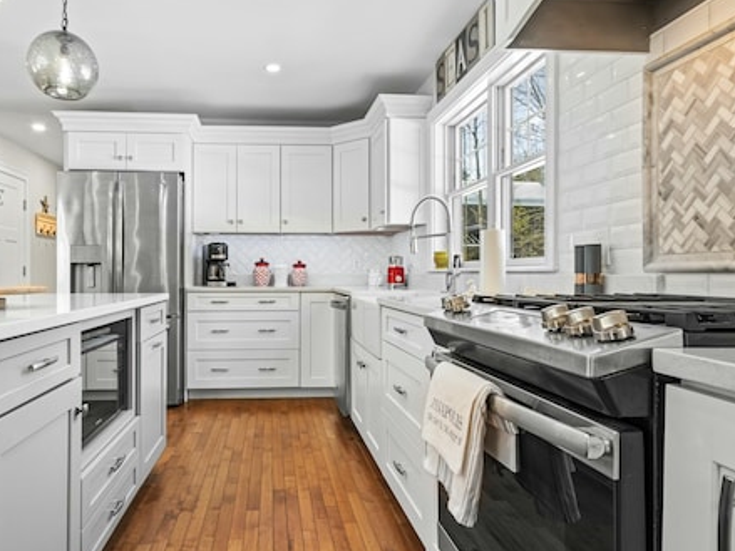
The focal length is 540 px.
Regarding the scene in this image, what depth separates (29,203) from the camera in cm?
639

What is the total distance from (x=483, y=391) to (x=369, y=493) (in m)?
1.67

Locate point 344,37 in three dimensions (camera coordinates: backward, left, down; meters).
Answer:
(-3.49, 0.16, -1.53)

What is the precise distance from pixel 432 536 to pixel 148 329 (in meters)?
1.53

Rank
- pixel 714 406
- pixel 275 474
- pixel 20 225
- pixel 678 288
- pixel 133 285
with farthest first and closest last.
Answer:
pixel 20 225, pixel 133 285, pixel 275 474, pixel 678 288, pixel 714 406

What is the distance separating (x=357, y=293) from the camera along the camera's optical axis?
340 cm

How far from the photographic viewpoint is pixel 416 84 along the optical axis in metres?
4.41

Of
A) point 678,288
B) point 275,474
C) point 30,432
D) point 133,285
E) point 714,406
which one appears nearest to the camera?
point 714,406

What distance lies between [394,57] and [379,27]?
48 cm

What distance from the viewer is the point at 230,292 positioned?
4.35 metres

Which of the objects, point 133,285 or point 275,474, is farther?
point 133,285

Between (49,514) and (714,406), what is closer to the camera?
(714,406)

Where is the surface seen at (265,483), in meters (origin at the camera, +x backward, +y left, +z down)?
(-2.61, 0.51, 1.03)

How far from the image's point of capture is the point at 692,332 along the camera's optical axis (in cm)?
76

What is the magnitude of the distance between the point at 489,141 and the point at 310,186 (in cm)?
210

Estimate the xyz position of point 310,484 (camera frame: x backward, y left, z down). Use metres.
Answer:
(-2.61, 0.29, 1.03)

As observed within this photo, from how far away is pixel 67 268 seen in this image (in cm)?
405

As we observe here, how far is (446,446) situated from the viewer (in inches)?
46.0

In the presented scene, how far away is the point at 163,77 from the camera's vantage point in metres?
4.03

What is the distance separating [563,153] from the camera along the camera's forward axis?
86.2 inches

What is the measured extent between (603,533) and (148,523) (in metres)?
1.94

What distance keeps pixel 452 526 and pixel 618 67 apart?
150 cm

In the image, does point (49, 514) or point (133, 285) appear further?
point (133, 285)
